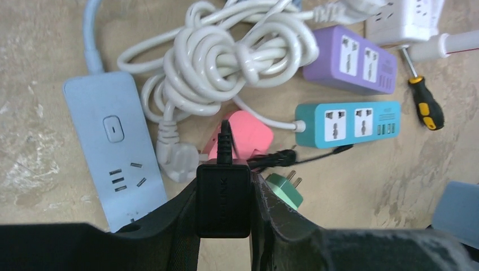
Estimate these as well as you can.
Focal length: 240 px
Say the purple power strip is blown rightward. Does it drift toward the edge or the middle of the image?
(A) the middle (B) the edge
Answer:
(B) the edge
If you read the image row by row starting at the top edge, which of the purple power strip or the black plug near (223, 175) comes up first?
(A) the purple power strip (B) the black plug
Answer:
(A) the purple power strip
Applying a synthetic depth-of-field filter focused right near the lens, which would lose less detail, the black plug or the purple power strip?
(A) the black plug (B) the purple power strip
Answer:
(A) the black plug
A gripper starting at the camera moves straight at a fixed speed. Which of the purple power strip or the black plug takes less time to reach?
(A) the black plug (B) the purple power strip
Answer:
(A) the black plug
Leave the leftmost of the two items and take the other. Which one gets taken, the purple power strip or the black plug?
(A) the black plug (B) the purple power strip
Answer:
(B) the purple power strip
